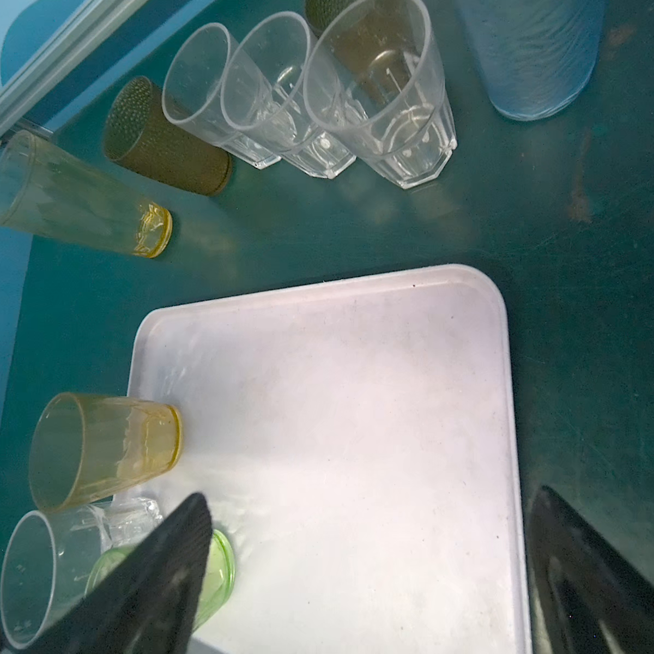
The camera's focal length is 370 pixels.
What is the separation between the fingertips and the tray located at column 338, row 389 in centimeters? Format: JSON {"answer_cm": 18.6}
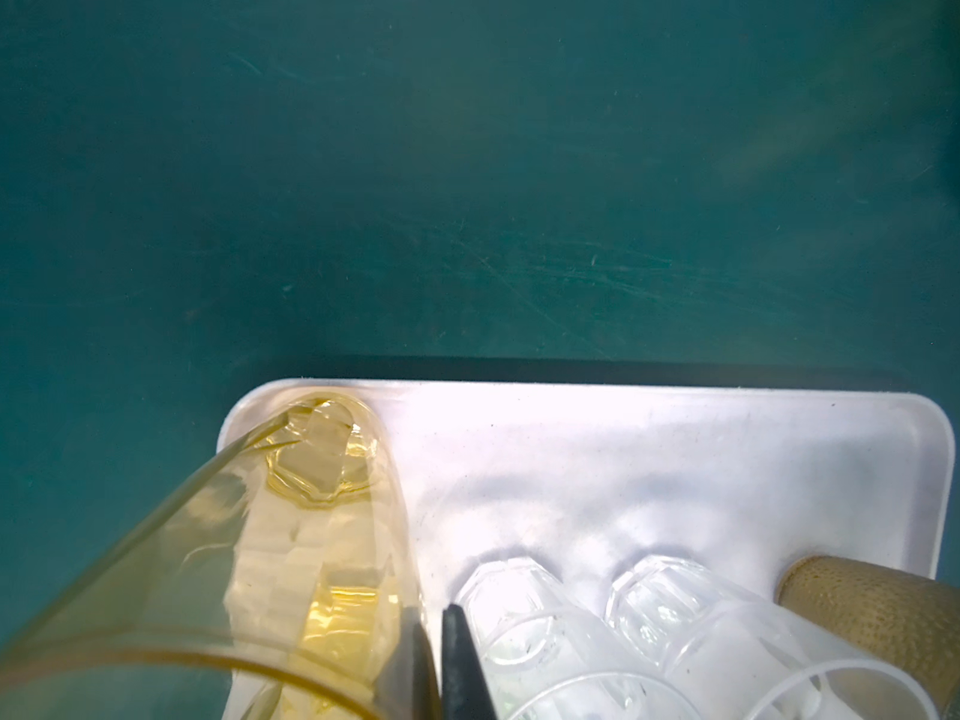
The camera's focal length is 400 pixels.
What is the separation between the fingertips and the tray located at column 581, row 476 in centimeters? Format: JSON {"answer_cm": 13.9}
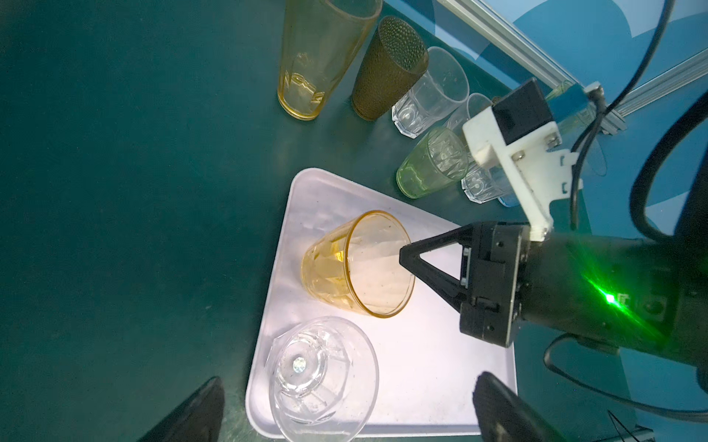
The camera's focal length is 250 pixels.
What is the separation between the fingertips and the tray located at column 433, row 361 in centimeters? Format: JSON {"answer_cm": 27.1}
